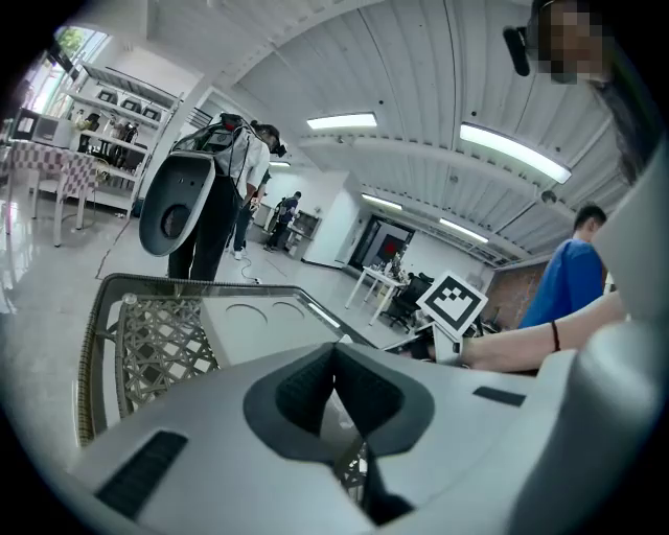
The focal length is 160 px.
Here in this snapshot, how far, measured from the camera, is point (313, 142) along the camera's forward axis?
2.893 metres

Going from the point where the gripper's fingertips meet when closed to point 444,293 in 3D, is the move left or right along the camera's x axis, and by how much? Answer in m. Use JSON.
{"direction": "right", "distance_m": 0.131}

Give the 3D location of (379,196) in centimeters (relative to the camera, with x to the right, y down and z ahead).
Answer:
(132.3, -192.9, 408.6)

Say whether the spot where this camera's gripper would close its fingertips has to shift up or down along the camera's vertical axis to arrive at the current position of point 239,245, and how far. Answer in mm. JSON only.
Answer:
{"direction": "up", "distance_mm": 380}

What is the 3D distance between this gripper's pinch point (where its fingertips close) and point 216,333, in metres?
0.204

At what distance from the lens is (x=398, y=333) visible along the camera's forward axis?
250.7 centimetres

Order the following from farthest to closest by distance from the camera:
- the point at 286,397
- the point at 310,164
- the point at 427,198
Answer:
the point at 310,164 → the point at 427,198 → the point at 286,397

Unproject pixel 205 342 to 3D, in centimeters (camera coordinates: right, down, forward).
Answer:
(-22.3, 13.4, 21.7)

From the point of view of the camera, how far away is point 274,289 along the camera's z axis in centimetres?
53.0

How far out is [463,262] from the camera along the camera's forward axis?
3.727 metres

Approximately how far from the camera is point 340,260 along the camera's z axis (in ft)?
16.709

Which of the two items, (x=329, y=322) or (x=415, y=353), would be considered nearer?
(x=415, y=353)

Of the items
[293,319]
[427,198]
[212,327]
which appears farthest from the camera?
[427,198]

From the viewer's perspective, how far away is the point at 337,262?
511.9 centimetres

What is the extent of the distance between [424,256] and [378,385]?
16.061 ft

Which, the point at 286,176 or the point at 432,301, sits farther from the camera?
the point at 286,176

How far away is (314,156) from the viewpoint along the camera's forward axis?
142.74 inches

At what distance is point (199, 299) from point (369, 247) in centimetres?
478.0

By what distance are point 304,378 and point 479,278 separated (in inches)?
212.82

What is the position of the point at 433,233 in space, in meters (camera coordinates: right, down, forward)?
(2.872, -0.930, 4.004)

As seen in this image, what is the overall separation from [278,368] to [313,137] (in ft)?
13.436

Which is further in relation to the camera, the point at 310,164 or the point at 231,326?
the point at 310,164

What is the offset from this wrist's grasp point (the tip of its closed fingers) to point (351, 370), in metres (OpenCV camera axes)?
(0.003, 0.004, -0.033)

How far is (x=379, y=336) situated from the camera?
2.095 meters

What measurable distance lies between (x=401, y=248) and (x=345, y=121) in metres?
3.650

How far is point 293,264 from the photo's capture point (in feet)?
11.135

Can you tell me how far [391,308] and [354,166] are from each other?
3.481 m
